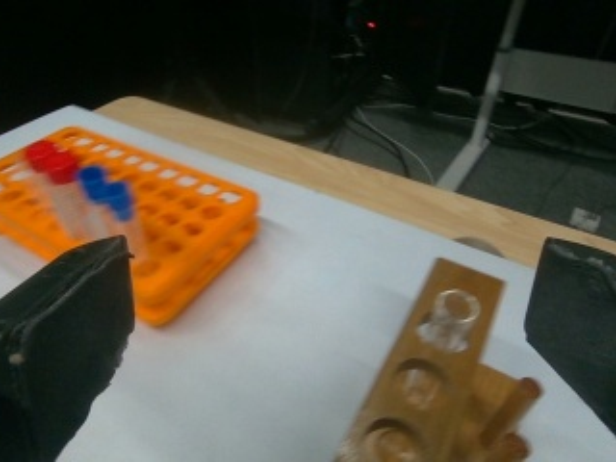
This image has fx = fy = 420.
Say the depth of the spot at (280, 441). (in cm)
Estimated at 23.3 centimeters.
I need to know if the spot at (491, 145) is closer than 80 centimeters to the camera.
no
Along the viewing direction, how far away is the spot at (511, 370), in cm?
Depth: 26.9 centimeters.
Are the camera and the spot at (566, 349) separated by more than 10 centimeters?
no
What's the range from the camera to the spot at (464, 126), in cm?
Estimated at 182.7 centimeters.
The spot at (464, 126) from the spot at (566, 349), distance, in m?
Just about 1.914 meters.
